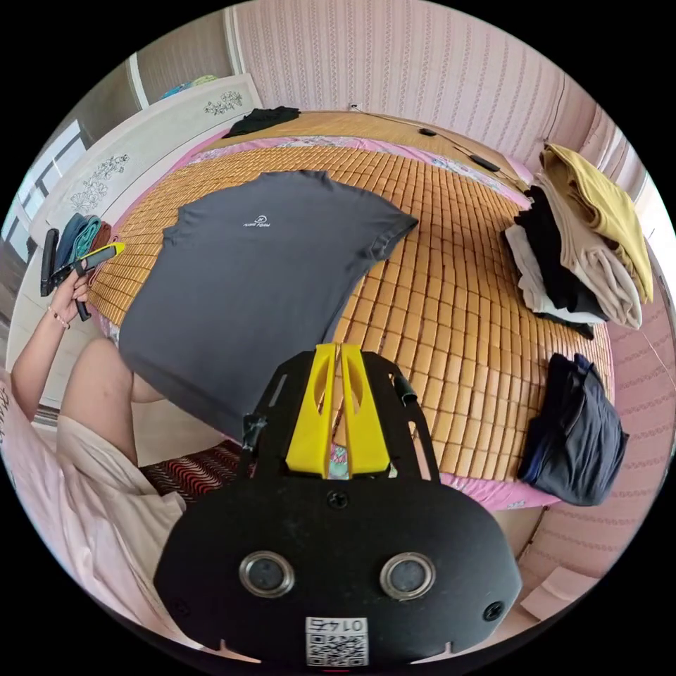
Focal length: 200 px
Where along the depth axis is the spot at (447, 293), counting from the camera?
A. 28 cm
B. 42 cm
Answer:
A
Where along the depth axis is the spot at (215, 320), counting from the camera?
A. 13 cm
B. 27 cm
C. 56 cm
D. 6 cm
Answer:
B
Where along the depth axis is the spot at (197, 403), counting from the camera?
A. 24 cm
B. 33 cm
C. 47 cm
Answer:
A
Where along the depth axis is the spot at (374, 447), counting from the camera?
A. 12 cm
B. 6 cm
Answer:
B
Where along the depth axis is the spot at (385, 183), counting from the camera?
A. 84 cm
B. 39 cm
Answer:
B
